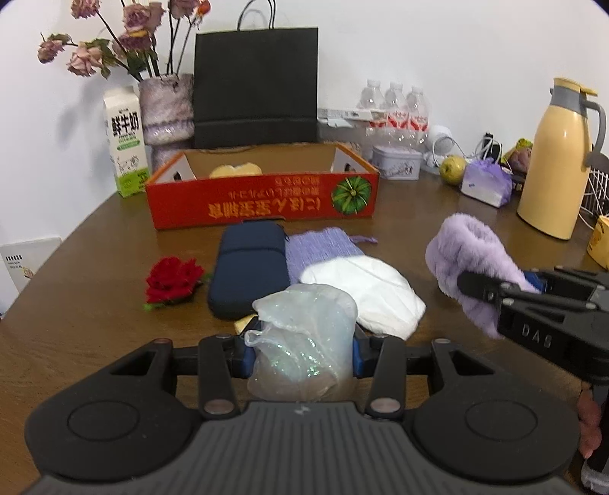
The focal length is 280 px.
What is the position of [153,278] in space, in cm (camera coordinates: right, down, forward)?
(-13.8, 2.3, 23.7)

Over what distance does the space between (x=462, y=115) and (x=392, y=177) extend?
1.194 feet

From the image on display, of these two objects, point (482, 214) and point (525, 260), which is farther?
point (482, 214)

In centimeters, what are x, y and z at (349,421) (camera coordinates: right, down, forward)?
(1.0, 3.7, 5.4)

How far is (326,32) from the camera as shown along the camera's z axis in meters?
0.533

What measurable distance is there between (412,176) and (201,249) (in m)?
0.504

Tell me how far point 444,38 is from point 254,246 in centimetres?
78.2

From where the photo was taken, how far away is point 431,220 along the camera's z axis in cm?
42.5

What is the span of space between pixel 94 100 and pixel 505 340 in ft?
3.108

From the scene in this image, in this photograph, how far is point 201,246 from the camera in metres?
0.345

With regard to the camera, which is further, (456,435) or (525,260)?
(525,260)

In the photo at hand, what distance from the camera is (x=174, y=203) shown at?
36.0cm

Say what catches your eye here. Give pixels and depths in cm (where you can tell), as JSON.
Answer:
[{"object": "white cloth", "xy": [365, 293], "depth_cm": 24.8}, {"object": "translucent glittery plastic bag", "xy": [304, 324], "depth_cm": 11.8}, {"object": "open red cardboard box", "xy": [263, 198], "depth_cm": 37.8}, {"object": "milk carton", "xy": [124, 140], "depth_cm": 46.2}, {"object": "purple tissue pack", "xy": [485, 182], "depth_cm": 50.1}, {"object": "yellow thermos", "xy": [551, 160]}]

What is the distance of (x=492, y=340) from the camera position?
213 millimetres

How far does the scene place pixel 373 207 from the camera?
0.412 meters

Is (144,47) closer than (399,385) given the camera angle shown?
No

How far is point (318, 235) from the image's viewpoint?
0.351m

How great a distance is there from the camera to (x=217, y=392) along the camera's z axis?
0.065 metres
